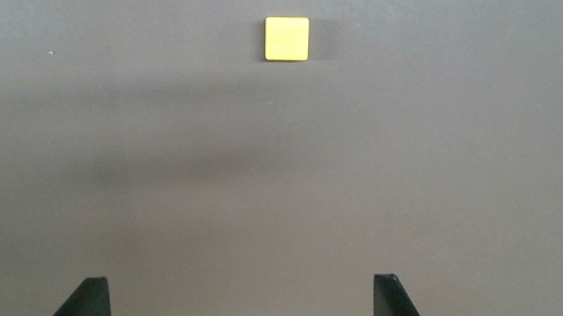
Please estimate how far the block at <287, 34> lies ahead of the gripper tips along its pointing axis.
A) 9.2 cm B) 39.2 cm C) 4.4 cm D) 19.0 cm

B

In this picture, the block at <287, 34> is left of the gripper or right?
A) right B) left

A

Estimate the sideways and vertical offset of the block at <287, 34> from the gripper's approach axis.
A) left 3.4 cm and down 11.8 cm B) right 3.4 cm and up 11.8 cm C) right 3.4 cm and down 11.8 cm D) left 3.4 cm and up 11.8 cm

B

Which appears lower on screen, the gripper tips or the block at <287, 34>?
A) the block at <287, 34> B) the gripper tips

B

